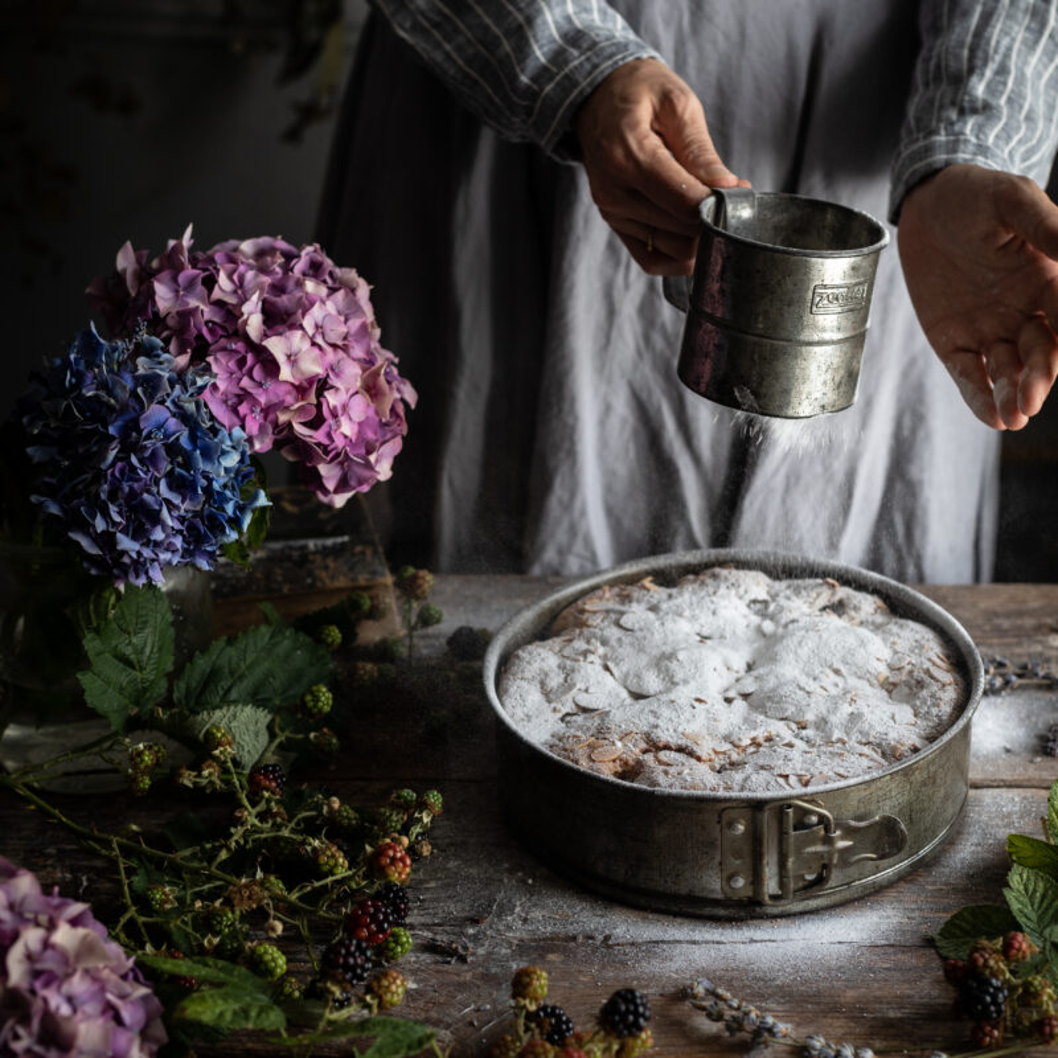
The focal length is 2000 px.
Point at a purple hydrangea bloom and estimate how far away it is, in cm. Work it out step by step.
Position in the image: (275, 351)
Edges: (124, 245), (400, 446)
Size in pixels = √((400 - 124)² + (446 - 245)²) = 341 px
Actual size ≈ 17.0 cm
Depth = focal length · actual size / size in pixels = 2000 · 17.0 / 341 = 99.7 cm
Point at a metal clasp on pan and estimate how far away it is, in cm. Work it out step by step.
Position in the image: (796, 848)
Edges: (721, 858), (906, 833)
Size in pixels = √((906 - 721)² + (858 - 833)²) = 187 px
Actual size ≈ 9.0 cm
Depth = focal length · actual size / size in pixels = 2000 · 9.0 / 187 = 96.3 cm
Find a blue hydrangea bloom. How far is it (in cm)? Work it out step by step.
Position in the image: (135, 458)
Edges: (64, 357), (212, 566)
Size in pixels = √((212 - 64)² + (566 - 357)²) = 256 px
Actual size ≈ 11.9 cm
Depth = focal length · actual size / size in pixels = 2000 · 11.9 / 256 = 93.0 cm
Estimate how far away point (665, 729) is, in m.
1.021
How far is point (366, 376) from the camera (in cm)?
102.9
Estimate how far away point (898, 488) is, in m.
1.396
